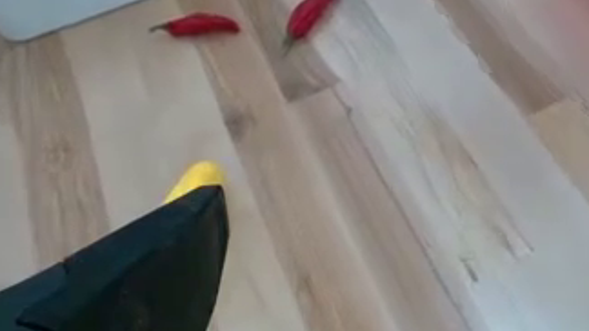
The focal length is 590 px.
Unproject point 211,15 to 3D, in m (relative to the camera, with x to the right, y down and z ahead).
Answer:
(-0.063, -0.117, 0.460)

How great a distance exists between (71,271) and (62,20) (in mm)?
447

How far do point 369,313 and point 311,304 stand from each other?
0.106ft

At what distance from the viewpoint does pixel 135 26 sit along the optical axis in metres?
0.471

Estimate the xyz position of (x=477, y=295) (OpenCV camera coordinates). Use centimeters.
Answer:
(9.9, 7.0, 31.5)

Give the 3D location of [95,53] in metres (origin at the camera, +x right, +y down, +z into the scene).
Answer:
(-0.149, -0.086, 0.464)

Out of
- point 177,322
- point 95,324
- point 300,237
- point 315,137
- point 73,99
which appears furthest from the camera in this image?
point 73,99

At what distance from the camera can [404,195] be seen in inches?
13.89

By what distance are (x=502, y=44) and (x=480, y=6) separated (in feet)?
0.130

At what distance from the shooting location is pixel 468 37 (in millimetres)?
402

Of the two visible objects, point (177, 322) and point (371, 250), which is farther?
point (371, 250)

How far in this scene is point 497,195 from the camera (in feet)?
1.117

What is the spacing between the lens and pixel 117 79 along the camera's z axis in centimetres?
44.5

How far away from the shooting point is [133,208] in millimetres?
387

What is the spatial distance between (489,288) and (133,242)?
0.886 ft

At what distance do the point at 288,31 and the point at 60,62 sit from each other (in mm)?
175

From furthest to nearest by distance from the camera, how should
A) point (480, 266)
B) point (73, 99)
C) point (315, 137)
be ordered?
1. point (73, 99)
2. point (315, 137)
3. point (480, 266)

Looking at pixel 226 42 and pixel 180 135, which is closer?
pixel 180 135

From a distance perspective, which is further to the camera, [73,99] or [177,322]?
[73,99]

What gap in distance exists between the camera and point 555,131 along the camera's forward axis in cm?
35.2

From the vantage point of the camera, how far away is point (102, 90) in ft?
1.452

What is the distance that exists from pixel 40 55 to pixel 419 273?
0.334 metres

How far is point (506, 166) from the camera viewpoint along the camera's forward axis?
34.8 cm
